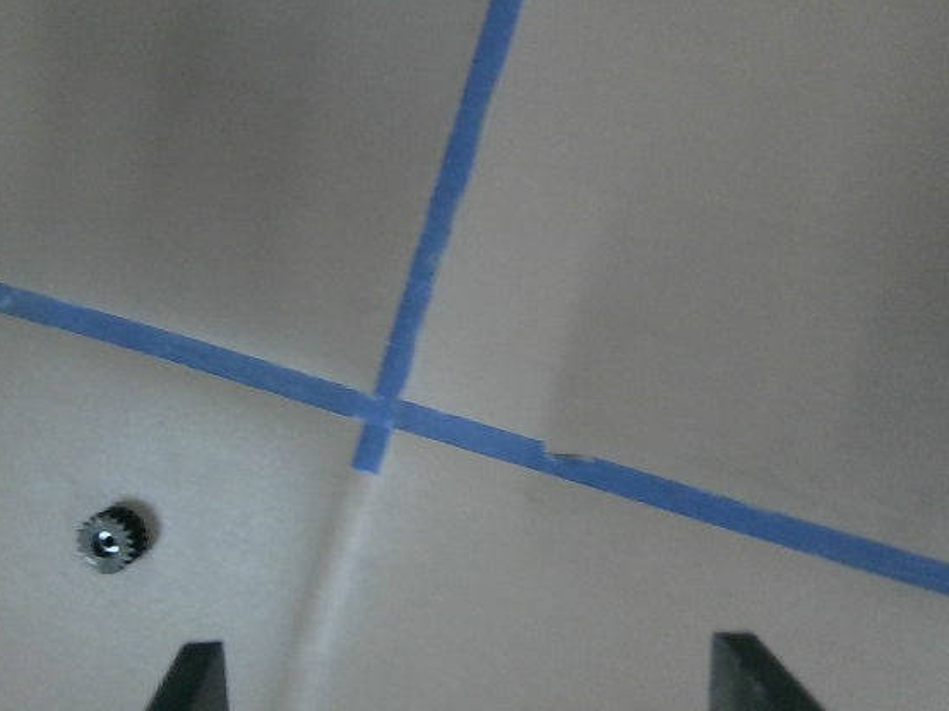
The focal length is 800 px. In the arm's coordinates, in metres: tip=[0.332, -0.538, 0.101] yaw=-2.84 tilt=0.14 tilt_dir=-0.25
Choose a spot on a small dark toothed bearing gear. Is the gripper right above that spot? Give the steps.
Small dark toothed bearing gear: pixel (113, 538)
Where the gripper would land: (480, 527)
Error right in the image: about -0.129 m
Error up in the image: about -0.004 m
Image right, in the arm's axes = (cos(yaw), sin(yaw)) = (cos(-2.84), sin(-2.84)) = (-0.955, -0.297)
Image up, in the arm's axes = (-sin(yaw), cos(yaw)) = (0.297, -0.955)
Move = error right * image right + error up * image up = -0.129 * (-0.955, -0.297) + (-0.004) * (0.297, -0.955) = (0.122, 0.042) m
Goal = tip + move = (0.332, -0.538) + (0.122, 0.042) = (0.454, -0.496) m
Distance to move = sqrt(0.122^2 + 0.042^2) = 0.129 m
Lined up (within 0.02 m)? 0.129 >= 0.02, so no
